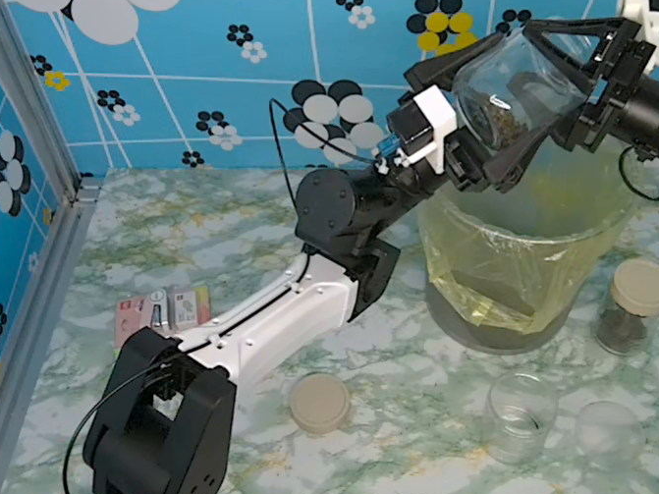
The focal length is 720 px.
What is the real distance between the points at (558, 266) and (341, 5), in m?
0.49
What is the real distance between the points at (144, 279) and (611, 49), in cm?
78.4
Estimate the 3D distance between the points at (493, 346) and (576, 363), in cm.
11.7
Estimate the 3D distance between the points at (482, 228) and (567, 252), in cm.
9.6
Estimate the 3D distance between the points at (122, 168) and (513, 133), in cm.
85.1
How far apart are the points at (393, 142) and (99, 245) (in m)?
0.74
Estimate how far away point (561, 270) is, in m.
0.81
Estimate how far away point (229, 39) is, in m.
1.07
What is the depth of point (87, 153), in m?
1.23
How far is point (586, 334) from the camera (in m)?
1.04
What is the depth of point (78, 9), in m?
1.02
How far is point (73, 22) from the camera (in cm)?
103.5
